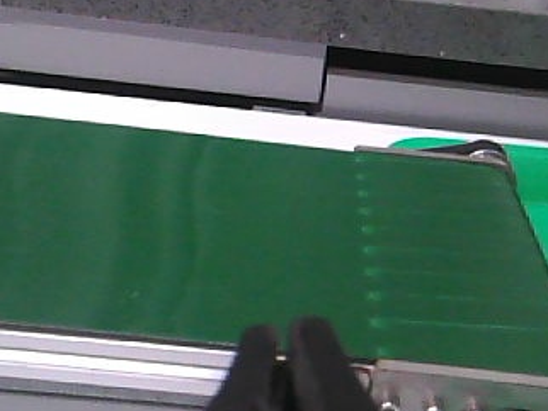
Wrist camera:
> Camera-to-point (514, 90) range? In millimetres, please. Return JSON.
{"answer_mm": 585}
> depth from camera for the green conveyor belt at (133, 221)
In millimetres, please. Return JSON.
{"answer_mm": 335}
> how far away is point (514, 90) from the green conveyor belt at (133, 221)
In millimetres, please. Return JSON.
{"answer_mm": 348}
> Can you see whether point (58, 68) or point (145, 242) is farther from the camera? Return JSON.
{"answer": "point (58, 68)"}
